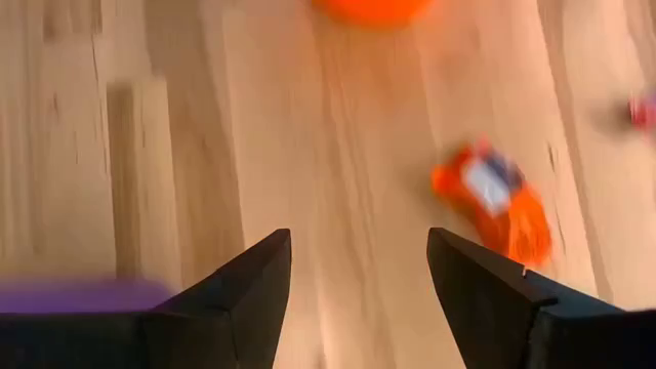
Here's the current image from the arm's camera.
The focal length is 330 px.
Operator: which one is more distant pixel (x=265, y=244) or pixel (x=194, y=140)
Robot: Pixel (x=194, y=140).
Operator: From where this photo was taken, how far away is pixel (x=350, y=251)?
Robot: 8.6 inches.
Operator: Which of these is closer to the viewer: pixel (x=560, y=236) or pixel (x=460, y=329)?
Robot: Pixel (x=460, y=329).
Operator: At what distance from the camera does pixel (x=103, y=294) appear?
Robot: 8.6 inches.
